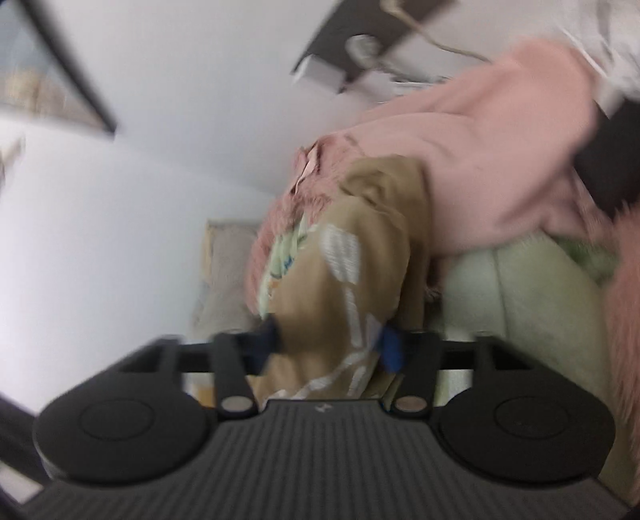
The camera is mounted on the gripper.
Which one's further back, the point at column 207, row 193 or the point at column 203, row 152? the point at column 207, row 193
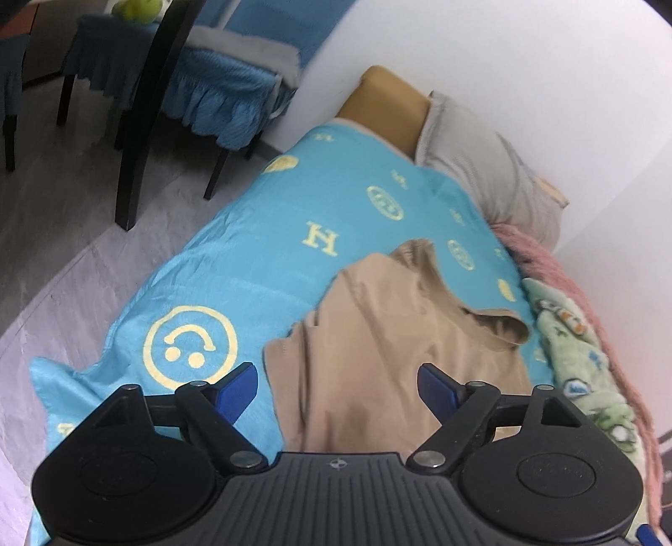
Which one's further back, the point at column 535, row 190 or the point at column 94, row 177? the point at column 535, row 190
